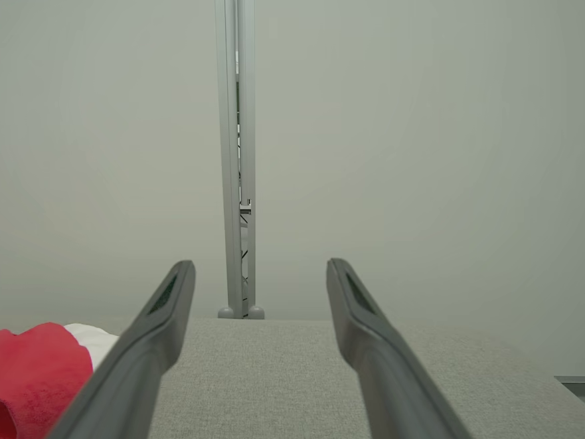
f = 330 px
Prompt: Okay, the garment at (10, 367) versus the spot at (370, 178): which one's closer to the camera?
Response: garment at (10, 367)

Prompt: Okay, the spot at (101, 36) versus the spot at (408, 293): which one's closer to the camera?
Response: spot at (101, 36)

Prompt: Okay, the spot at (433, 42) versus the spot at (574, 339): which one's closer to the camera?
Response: spot at (433, 42)

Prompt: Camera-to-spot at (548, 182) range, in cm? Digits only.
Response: 70.9

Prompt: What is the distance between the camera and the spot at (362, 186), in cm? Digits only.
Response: 70.6

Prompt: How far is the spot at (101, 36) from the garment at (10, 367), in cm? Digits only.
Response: 61.6

